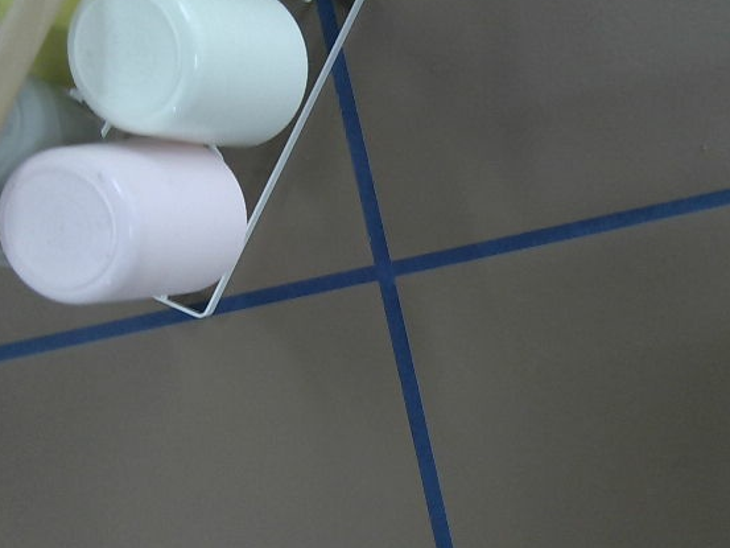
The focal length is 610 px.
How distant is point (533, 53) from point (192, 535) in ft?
1.184

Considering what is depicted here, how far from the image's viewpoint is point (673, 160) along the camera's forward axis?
0.380m

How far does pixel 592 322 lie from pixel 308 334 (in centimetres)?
17.2

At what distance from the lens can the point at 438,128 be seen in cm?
38.0

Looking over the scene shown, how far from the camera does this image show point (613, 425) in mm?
371

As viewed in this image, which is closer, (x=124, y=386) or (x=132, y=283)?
(x=132, y=283)

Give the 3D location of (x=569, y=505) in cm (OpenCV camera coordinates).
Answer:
(12.3, 13.9, 36.8)

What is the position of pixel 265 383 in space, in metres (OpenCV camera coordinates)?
(-0.060, 0.067, 0.371)

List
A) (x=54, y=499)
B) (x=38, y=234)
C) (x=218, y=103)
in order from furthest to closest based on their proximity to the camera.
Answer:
(x=54, y=499)
(x=218, y=103)
(x=38, y=234)

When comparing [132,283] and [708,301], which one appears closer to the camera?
[132,283]

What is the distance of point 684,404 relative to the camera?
0.372 metres

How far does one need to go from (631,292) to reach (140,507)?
0.325m

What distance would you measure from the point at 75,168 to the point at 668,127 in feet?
1.103

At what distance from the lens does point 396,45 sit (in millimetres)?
383

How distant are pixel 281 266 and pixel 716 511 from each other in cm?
30.1

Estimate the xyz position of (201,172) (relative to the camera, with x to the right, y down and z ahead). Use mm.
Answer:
(-70, -44, 264)

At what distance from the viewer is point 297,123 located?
37.4 cm

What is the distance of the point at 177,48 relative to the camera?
0.219 meters

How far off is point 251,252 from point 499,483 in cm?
20.5

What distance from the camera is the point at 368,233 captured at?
377 mm

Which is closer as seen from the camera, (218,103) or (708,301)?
(218,103)

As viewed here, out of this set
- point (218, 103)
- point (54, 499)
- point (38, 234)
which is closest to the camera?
point (38, 234)

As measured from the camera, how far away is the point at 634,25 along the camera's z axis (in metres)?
0.385
